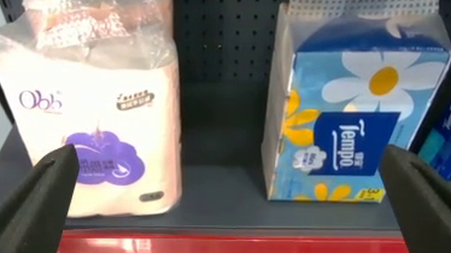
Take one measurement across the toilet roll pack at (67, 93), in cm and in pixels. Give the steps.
Real span ≈ 15.0 cm
Edges: (7, 99), (178, 83)
Span in the image = sqrt((178 - 7)^2 + (99 - 83)^2) = 172 px
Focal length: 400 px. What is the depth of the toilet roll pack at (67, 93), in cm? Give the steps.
Depth = focal length * real span / span in the image = 400 * 15.0 / 172 = 34.9 cm
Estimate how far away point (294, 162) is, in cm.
39.9
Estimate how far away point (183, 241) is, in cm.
42.5
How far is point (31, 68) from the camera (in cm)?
32.7
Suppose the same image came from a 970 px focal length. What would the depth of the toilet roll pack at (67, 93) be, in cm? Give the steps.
Depth = focal length * real span / span in the image = 970 * 15.0 / 172 = 84.6 cm
